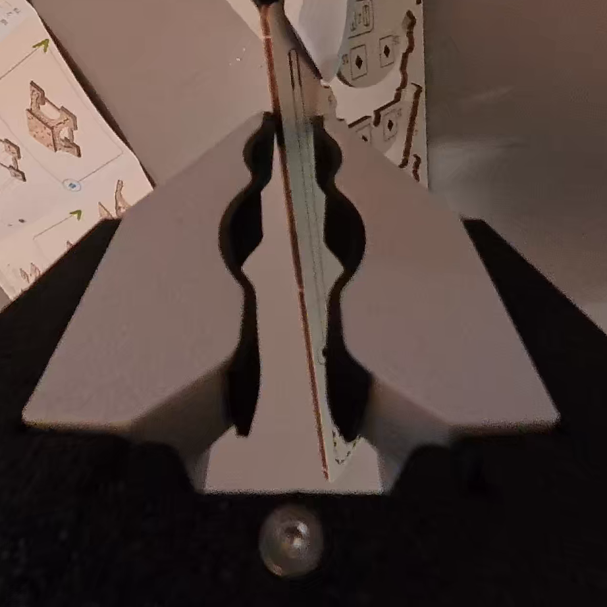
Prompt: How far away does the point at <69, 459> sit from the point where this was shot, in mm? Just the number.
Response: 66

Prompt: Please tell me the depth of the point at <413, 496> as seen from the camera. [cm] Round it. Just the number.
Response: 6

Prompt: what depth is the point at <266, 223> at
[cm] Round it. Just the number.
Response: 26

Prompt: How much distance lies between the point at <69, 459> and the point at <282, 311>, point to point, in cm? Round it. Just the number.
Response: 23

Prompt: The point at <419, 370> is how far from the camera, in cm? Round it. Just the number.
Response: 7

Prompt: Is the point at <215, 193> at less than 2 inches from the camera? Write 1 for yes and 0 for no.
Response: 0

